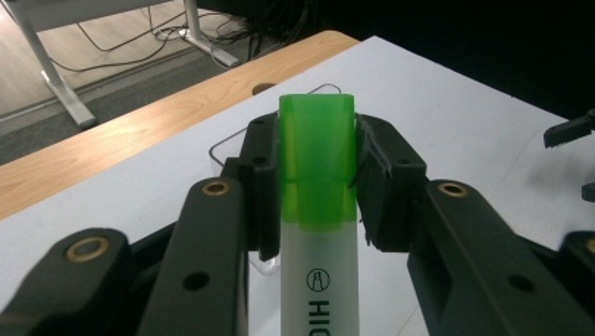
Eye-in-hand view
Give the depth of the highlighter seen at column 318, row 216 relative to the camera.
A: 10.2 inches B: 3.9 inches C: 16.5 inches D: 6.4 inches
B

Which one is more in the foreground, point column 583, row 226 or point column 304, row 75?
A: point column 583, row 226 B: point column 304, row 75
A

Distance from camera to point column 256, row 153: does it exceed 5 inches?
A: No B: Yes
A

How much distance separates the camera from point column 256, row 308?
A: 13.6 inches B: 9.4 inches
B

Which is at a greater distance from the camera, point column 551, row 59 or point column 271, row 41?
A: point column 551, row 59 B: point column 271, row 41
B

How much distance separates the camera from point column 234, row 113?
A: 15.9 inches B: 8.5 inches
A

